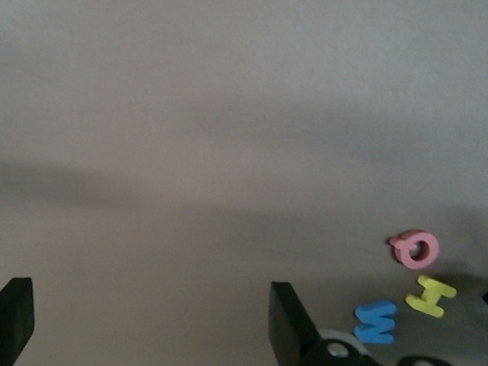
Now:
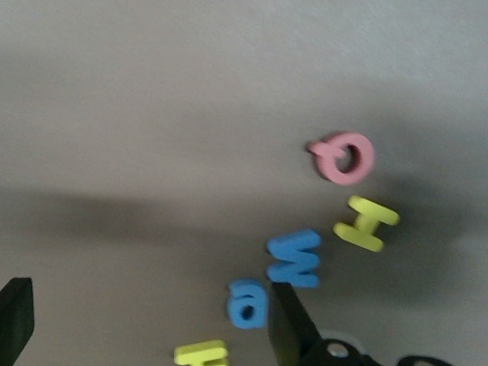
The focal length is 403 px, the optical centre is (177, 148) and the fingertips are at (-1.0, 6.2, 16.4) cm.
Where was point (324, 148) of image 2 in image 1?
[401, 243]
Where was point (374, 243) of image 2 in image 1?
[437, 311]
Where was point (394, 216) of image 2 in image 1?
[453, 291]
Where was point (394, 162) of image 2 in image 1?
[455, 254]
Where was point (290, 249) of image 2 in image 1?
[373, 315]
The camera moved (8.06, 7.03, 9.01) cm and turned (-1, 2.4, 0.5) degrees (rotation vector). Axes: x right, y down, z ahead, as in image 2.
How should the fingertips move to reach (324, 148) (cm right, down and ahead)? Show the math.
In image 1: (401, 243)
Lens distortion: small
Without the rotation = (401, 243) rotated by (1, -2.4, -0.5) degrees = (379, 232)
Disparity in y = 232 − 148 = 84 px
Pixels from centre = 232 − 148 = 84 px
Depth = (focal length × move down − pixels from centre × move ahead) ÷ disparity = (403 × 7.03 − 84 × 9.01) ÷ 84 = (2833.09 − 756.84) ÷ 84 = 2076.25 ÷ 84 = 24.7 cm
Right of the camera = (x − centre x) × depth ÷ focal length = (324 − 177) × 24.7 ÷ 403 = 9.0 cm
Down from the camera = (y − centre y) × depth ÷ focal length = (148 − 148) × 24.7 ÷ 403 = 0.0 cm
Offset = (right, down, depth) − fingertips = (9.0, 0.0, 24.7) − (-1.0, 6.2, 16.4) = (10.0, -6.2, 8.3) cm
Between the fingers? no
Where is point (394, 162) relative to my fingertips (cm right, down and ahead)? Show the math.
In image 1: (455, 254)
Lens distortion: small
Without the rotation = (455, 254) rotated by (1, -2.4, -0.5) degrees = (431, 241)
Disparity in y = 241 − 162 = 79 px
Pixels from centre = 241 − 148 = 93 px
Depth = (focal length × move down − pixels from centre × move ahead) ÷ disparity = (403 × 7.03 − 93 × 9.01) ÷ 79 = (2833.09 − 837.93) ÷ 79 = 1995.16 ÷ 79 = 25.3 cm
Right of the camera = (x − centre x) × depth ÷ focal length = (394 − 177) × 25.3 ÷ 403 = 13.6 cm
Down from the camera = (y − centre y) × depth ÷ focal length = (162 − 148) × 25.3 ÷ 403 = 0.9 cm
Offset = (right, down, depth) − fingertips = (13.6, 0.9, 25.3) − (-1.0, 6.2, 16.4) = (14.6, -5.3, 8.9) cm
Between the fingers? no
